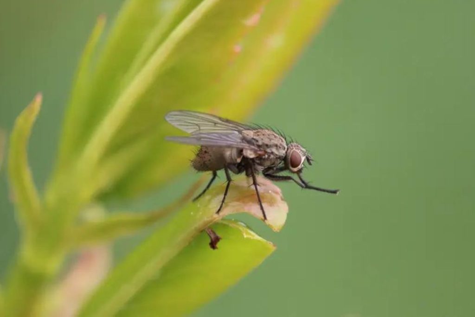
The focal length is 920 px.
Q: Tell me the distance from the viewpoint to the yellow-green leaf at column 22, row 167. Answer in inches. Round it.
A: Looks like 2 in.
